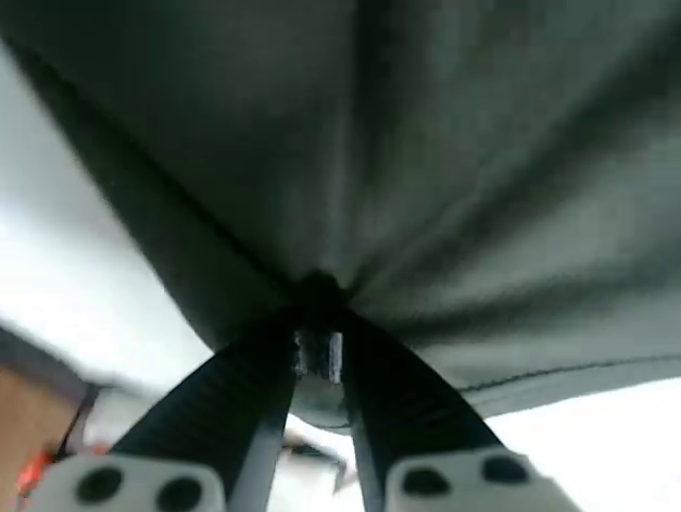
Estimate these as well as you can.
In camera coordinates, the surface at (643, 437) has a depth of 14 cm.
The surface at (175, 327) and the surface at (146, 488) sit about 7 cm from each other.
Looking through the camera, the surface at (146, 488) is about 7 cm away.
By my estimate, the surface at (175, 327) is 14 cm from the camera.
